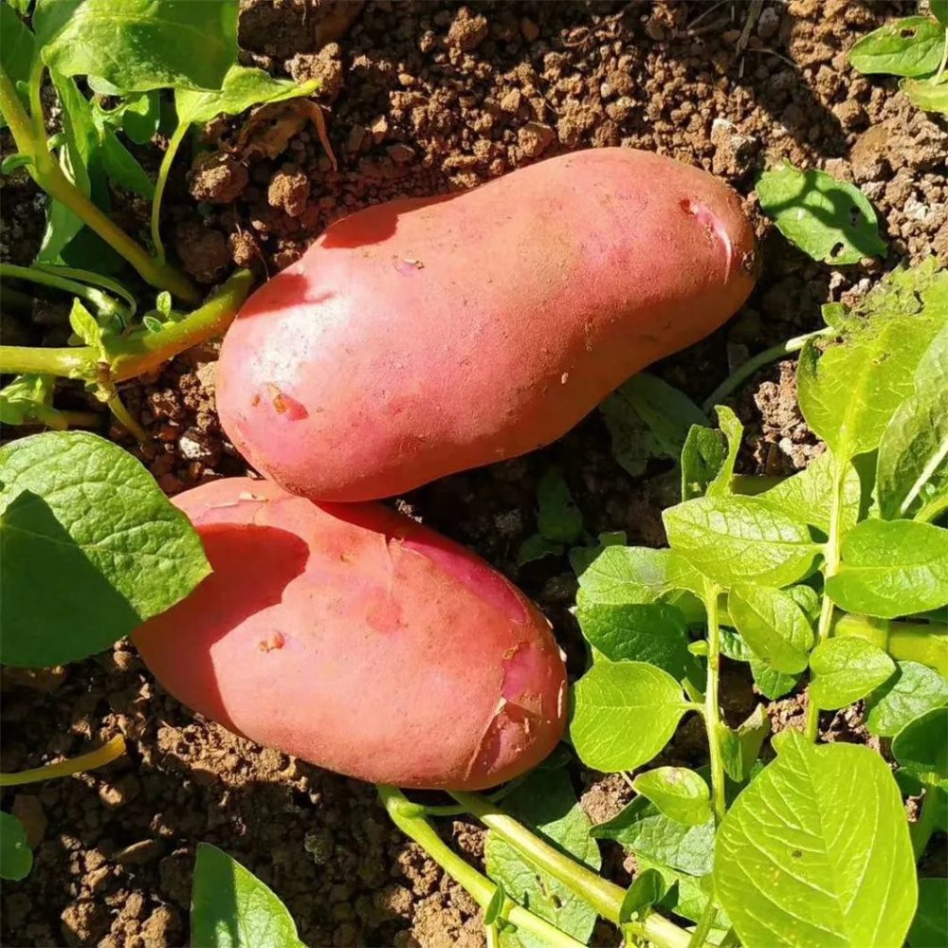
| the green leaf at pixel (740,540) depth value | 0.40 m |
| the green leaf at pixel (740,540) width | 0.02 m |
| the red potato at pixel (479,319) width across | 0.07 m |
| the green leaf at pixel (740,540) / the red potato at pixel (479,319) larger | the red potato |
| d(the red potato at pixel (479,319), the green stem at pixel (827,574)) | 0.10 m |
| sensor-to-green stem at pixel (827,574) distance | 0.38 m |
